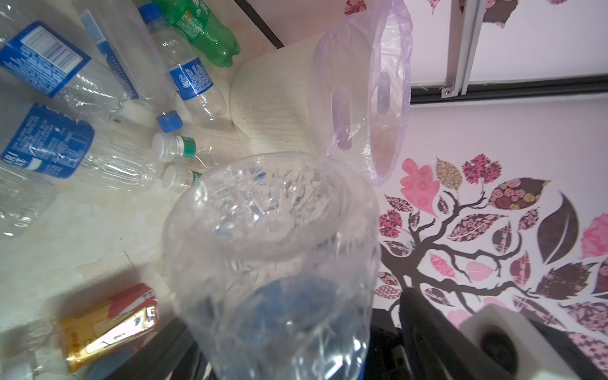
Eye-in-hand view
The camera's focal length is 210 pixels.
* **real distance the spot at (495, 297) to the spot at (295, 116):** 65.0 cm
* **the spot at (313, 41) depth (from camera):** 34.1 cm
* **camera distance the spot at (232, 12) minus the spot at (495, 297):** -11.0 cm
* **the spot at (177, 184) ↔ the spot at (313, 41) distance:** 30.2 cm
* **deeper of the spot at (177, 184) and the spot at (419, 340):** The spot at (177, 184)
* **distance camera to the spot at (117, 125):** 29.7 cm
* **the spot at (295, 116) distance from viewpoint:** 35.1 cm
